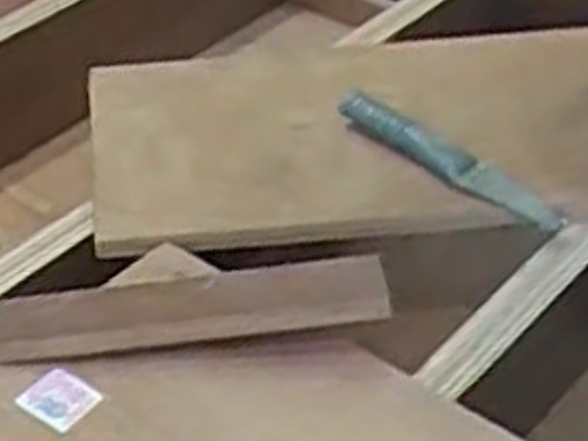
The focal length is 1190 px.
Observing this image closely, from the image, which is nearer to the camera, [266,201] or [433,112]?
[266,201]

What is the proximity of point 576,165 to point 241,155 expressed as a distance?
0.273m

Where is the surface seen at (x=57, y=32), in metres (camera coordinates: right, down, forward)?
(-0.241, -0.192, 1.192)

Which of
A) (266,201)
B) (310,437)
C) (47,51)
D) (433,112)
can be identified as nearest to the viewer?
(310,437)

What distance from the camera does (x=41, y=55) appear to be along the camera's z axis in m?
1.189

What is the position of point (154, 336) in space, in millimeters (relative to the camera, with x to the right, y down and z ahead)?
(-92, 77, 783)

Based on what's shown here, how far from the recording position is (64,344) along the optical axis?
2.528ft

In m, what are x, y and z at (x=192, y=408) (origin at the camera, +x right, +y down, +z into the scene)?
(-0.065, 0.120, 0.761)

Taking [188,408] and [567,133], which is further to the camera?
[567,133]

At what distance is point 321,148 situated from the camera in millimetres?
956

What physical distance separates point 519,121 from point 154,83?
0.310m

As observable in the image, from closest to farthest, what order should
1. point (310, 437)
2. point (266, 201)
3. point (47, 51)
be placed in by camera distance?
point (310, 437)
point (266, 201)
point (47, 51)

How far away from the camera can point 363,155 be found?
0.988 meters

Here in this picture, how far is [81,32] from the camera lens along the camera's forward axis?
3.981 feet

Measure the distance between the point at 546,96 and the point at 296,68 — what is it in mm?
240

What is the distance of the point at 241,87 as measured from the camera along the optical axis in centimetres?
106.4

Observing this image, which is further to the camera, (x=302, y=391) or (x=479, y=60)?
(x=479, y=60)

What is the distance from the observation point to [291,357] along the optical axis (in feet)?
2.585

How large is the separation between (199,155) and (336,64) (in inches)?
10.17

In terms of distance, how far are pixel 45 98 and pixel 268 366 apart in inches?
20.73

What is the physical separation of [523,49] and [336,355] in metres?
0.403

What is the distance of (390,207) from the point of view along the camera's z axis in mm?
888

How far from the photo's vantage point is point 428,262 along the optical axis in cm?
95.0
